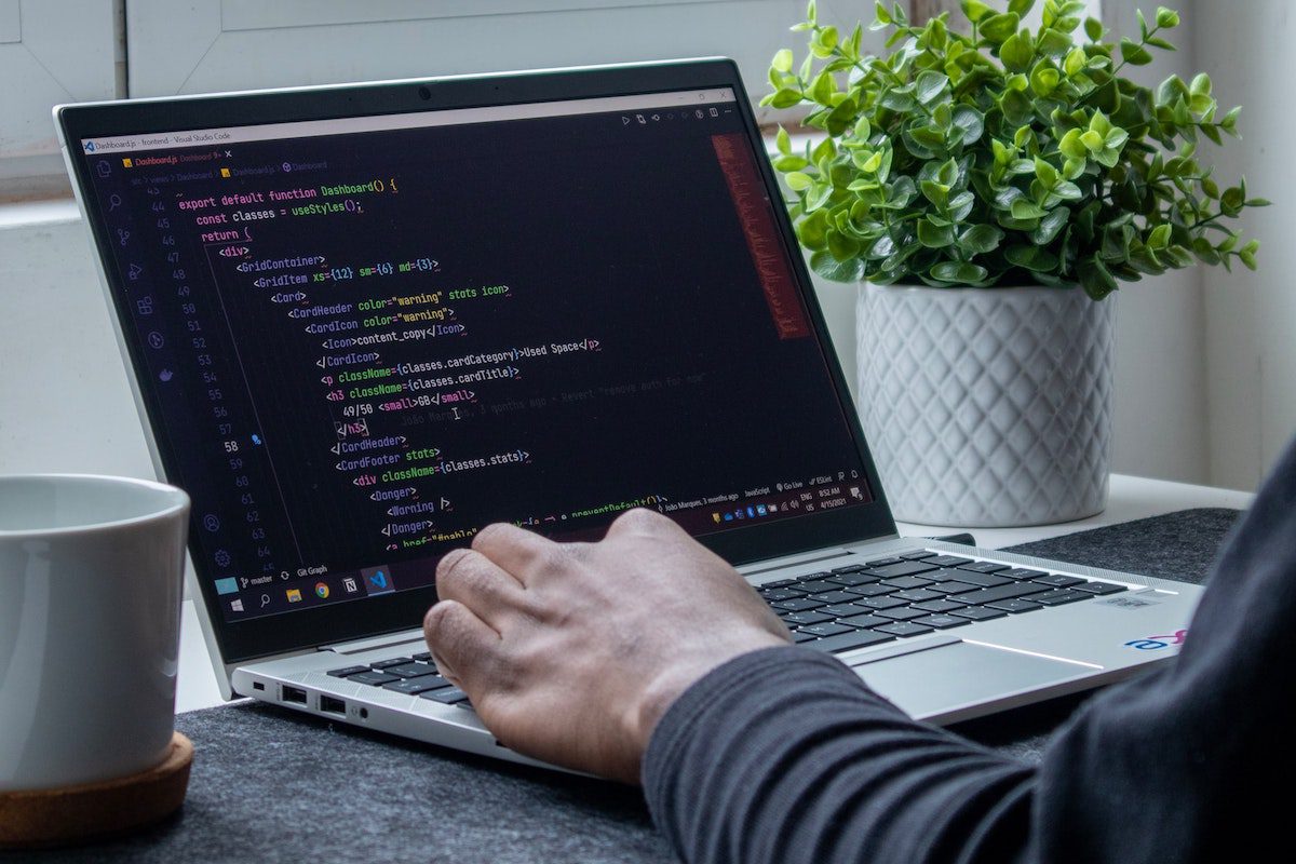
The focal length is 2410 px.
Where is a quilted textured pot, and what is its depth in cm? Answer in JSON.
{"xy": [987, 403], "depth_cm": 99.7}
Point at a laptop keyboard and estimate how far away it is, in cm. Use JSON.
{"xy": [834, 610], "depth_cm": 81.4}
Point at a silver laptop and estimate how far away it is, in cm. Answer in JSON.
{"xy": [523, 387], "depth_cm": 86.8}
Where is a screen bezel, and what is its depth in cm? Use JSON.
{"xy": [451, 97], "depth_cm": 89.2}
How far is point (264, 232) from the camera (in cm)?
84.0
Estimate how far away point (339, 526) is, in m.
0.823
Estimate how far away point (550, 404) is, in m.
0.871
